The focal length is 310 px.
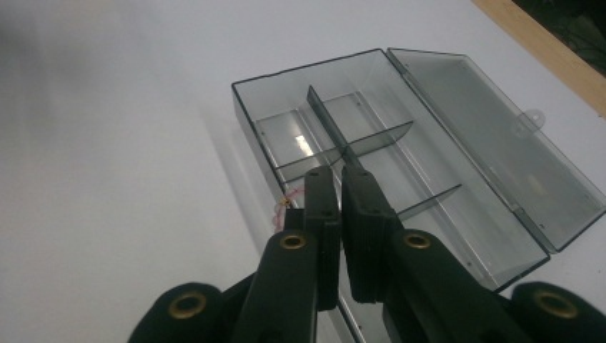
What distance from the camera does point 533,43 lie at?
37.7cm

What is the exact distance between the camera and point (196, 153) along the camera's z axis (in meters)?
0.23

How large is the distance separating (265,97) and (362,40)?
15.2 centimetres

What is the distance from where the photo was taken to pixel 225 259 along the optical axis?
19.4 cm

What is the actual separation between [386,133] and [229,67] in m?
0.15

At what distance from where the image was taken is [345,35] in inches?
12.73

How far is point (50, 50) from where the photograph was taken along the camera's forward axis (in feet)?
0.86

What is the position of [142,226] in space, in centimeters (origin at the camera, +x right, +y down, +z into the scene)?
(-10.3, 3.5, 19.8)

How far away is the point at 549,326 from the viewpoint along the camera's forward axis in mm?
45

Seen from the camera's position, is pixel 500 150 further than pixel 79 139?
Yes

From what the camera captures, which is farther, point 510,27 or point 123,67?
point 510,27

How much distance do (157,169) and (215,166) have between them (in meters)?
0.04

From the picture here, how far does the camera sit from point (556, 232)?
9.16 inches

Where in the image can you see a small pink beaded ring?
(282,207)

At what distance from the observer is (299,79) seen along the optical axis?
0.23m

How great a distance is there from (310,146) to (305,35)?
139 mm

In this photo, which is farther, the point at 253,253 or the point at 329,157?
the point at 329,157

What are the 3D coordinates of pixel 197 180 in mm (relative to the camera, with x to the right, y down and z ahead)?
(-74, 7, 219)
